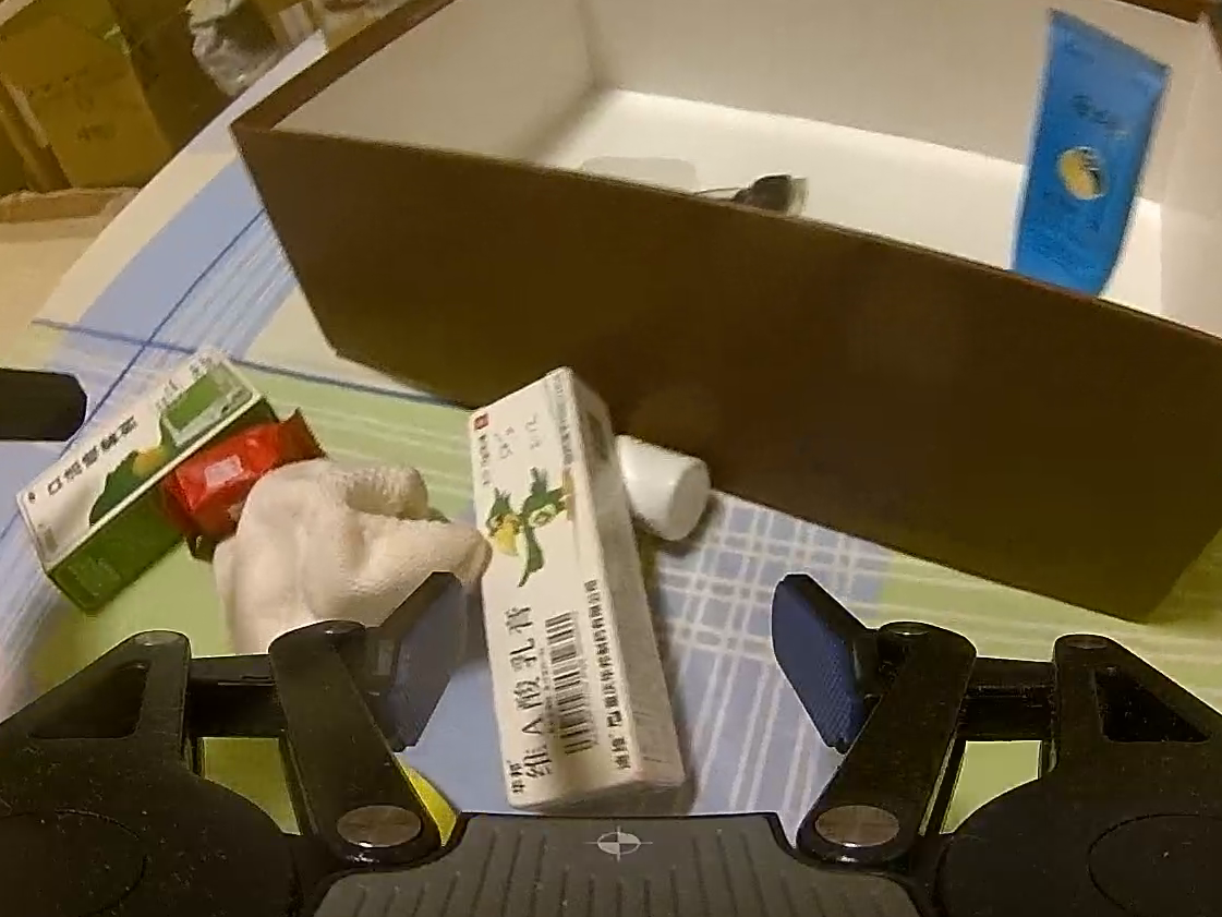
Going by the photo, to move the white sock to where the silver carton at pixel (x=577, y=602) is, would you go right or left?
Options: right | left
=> right
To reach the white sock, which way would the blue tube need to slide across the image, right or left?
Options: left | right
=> left
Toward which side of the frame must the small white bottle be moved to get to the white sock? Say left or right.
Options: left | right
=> left
